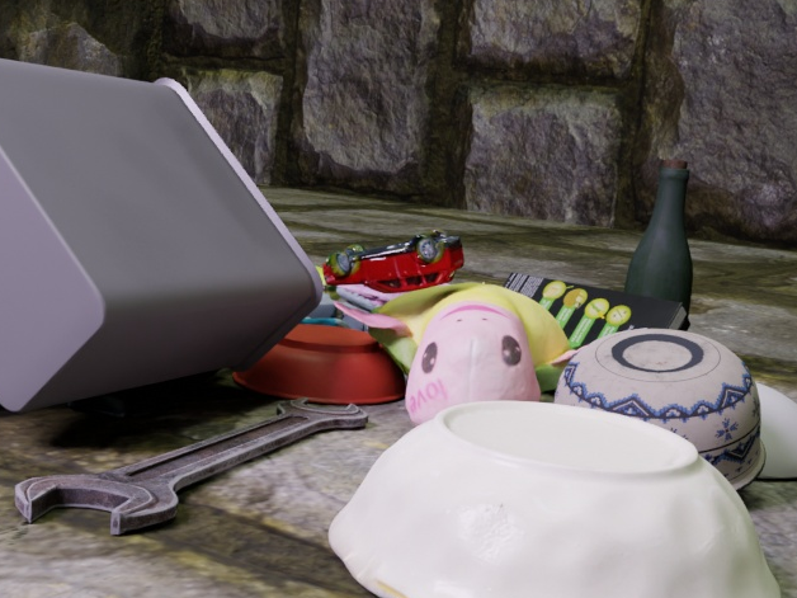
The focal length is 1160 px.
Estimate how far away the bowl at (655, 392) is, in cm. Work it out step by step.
Opposite edges: (563, 368), (763, 465)
Physical size parallel to the image plane ≈ 12.0 cm
Apparent size = sqrt((763 - 563)^2 + (465 - 368)^2) = 222 px
Depth = focal length * physical size / apparent size = 1160 * 12.0 / 222 = 62.7 cm
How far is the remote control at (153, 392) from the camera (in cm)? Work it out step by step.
Opposite edges: (69, 408), (218, 375)
Physical size parallel to the image plane ≈ 9.7 cm
Apparent size = sqrt((218 - 69)^2 + (408 - 375)^2) = 153 px
Depth = focal length * physical size / apparent size = 1160 * 9.7 / 153 = 73.5 cm
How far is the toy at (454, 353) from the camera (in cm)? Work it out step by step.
Opposite edges: (337, 302), (572, 353)
Physical size parallel to the image plane ≈ 15.6 cm
Apparent size = sqrt((572 - 337)^2 + (353 - 302)^2) = 240 px
Depth = focal length * physical size / apparent size = 1160 * 15.6 / 240 = 75.4 cm
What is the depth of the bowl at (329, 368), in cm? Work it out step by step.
Opposite edges: (233, 374), (404, 390)
Physical size parallel to the image plane ≈ 12.0 cm
Apparent size = sqrt((404 - 233)^2 + (390 - 374)^2) = 172 px
Depth = focal length * physical size / apparent size = 1160 * 12.0 / 172 = 80.9 cm
